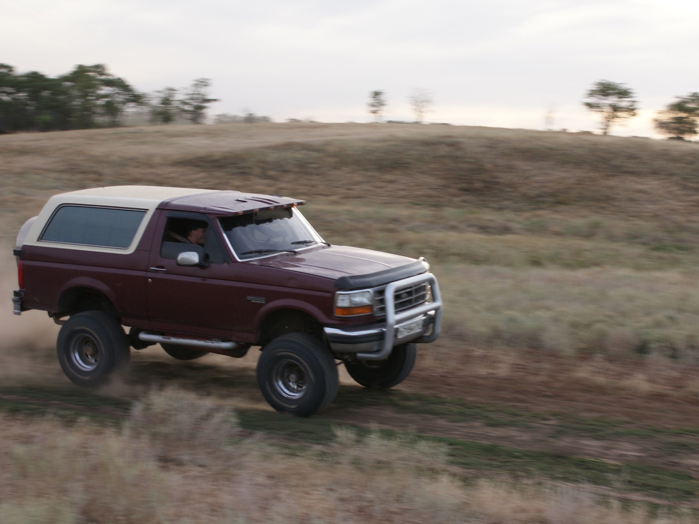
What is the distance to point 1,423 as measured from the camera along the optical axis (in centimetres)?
620

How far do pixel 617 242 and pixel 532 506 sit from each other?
607 inches

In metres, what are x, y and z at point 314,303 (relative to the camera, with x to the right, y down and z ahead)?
(-0.33, 0.40, 6.40)

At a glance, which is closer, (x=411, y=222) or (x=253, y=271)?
(x=253, y=271)

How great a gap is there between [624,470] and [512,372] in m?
3.26

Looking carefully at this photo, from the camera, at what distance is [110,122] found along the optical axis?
46442 millimetres

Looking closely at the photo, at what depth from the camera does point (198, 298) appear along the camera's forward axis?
701 centimetres

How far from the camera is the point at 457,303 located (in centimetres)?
1176

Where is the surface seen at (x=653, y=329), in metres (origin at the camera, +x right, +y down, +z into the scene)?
(4.57, 1.01, 10.11)

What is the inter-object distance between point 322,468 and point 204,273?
8.78ft

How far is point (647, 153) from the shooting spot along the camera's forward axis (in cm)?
2843

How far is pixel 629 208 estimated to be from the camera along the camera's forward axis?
2183 centimetres

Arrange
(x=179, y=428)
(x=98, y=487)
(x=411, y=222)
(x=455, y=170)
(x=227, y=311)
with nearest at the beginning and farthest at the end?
(x=98, y=487) → (x=179, y=428) → (x=227, y=311) → (x=411, y=222) → (x=455, y=170)

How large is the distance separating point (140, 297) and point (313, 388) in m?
2.27

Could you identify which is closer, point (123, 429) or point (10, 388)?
point (123, 429)

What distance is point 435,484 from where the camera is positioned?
4656 mm

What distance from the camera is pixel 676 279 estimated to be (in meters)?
14.0

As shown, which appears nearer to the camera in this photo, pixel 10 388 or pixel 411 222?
pixel 10 388

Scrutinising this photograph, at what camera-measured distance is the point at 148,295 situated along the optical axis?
7.24 metres

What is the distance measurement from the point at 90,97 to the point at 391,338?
43792 millimetres

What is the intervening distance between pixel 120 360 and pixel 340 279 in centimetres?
292

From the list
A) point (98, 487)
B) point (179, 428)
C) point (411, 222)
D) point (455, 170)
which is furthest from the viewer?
point (455, 170)

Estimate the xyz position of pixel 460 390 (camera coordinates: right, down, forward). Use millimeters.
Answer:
(1289, 1496, 7828)
